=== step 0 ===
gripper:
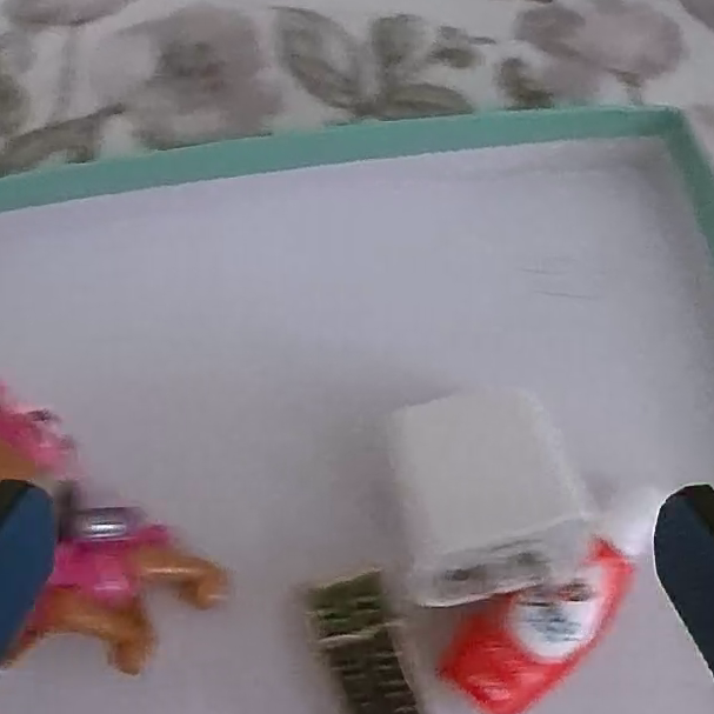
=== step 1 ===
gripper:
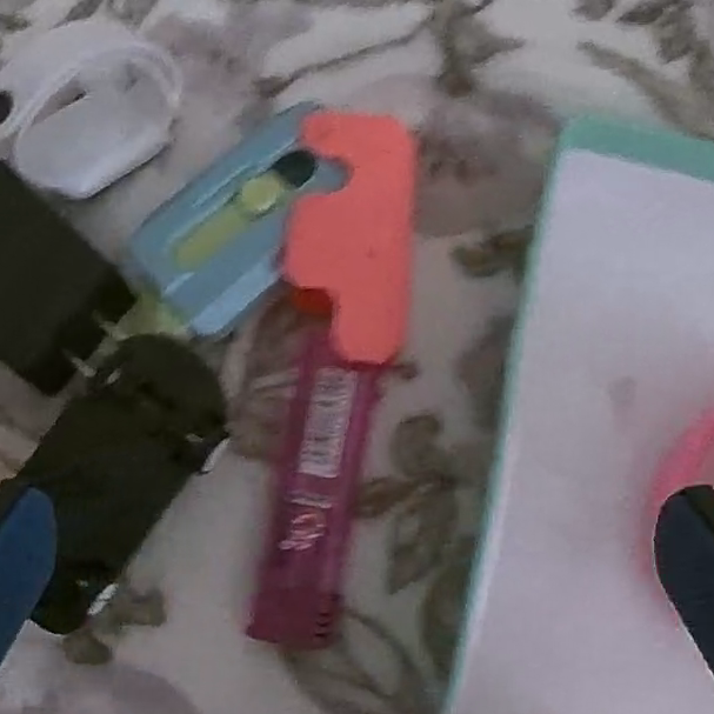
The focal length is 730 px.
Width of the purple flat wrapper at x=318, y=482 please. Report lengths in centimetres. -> 2.0
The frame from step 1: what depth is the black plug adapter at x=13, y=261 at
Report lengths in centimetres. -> 17.2
